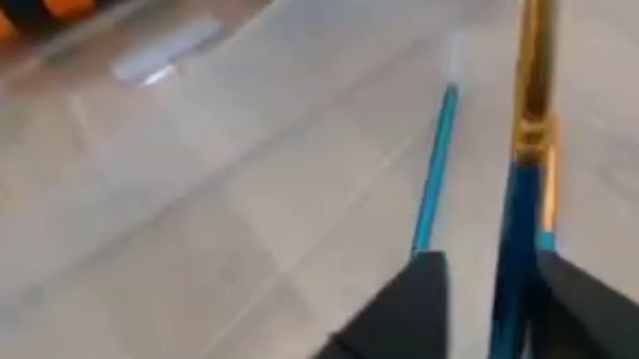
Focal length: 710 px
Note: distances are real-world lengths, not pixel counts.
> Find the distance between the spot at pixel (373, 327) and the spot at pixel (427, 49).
Around 18.0 cm
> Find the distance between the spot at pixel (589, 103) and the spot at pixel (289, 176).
Around 10.1 cm
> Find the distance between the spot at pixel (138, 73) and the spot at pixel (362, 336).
Around 19.7 cm
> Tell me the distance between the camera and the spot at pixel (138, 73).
Around 25.4 cm
